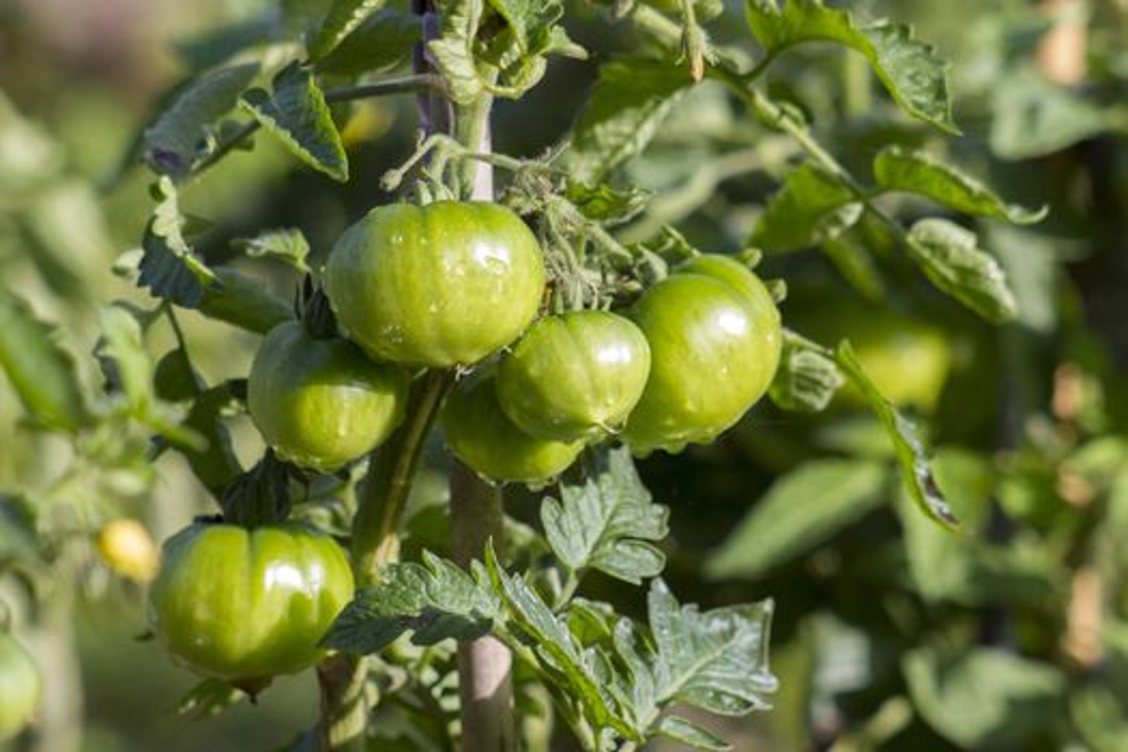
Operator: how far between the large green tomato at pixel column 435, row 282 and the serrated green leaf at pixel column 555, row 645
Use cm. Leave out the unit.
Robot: 11.7
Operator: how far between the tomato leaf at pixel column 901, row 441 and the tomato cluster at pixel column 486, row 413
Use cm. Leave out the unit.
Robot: 14.6
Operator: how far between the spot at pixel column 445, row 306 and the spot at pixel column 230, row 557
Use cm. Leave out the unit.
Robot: 12.5
